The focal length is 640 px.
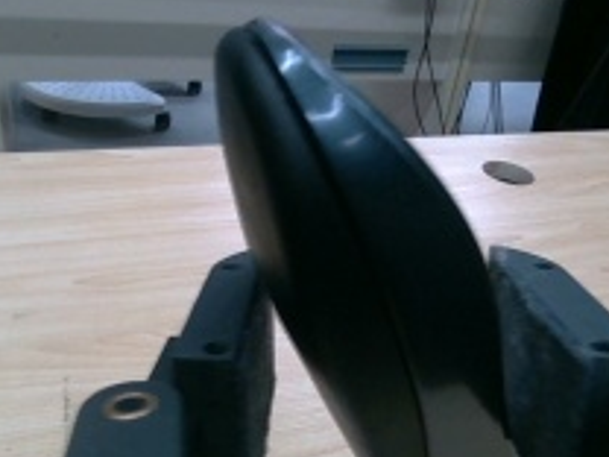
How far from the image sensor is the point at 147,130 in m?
2.000

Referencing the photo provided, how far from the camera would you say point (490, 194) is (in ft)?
1.804

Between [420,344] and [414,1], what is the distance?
65.12 inches

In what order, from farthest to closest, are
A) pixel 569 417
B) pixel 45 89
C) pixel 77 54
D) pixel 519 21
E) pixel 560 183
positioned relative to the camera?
pixel 45 89 → pixel 519 21 → pixel 77 54 → pixel 560 183 → pixel 569 417

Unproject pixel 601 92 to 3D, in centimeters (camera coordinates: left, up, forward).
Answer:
(-67.5, 30.8, 144.5)

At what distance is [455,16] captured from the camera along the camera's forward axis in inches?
64.89

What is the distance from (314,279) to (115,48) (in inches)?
59.19

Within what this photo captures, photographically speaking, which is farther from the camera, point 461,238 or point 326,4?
point 326,4

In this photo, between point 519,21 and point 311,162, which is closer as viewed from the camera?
point 311,162

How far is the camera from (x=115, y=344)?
13.33 inches

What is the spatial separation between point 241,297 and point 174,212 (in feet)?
1.252

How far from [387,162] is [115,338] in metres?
0.298

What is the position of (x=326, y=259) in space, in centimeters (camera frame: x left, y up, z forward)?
(-0.3, -0.4, 7.6)

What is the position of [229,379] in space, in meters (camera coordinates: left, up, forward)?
(0.009, -0.018, 0.074)

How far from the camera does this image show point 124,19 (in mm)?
1425

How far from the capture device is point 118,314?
1.177 ft

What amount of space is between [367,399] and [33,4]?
4.766 feet

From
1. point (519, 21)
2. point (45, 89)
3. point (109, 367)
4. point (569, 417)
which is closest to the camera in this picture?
point (569, 417)

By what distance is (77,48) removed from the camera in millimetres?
1424

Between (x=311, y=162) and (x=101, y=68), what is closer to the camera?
(x=311, y=162)

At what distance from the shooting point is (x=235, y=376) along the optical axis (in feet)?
0.244

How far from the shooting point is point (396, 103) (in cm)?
174.8
